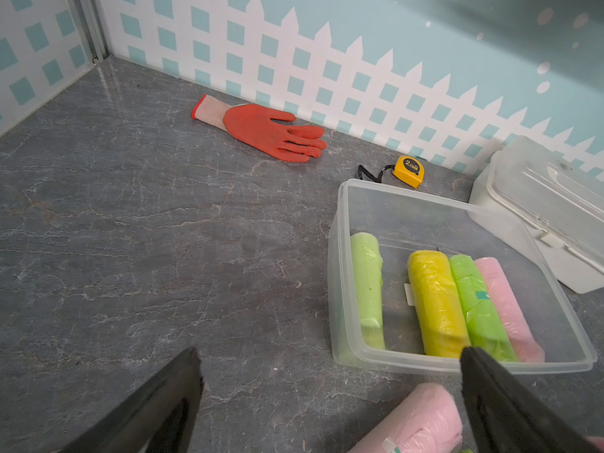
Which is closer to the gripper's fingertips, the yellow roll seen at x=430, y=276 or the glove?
the yellow roll

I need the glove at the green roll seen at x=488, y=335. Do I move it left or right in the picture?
right

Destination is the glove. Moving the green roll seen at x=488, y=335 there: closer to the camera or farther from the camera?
farther

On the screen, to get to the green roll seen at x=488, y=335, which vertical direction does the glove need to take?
down

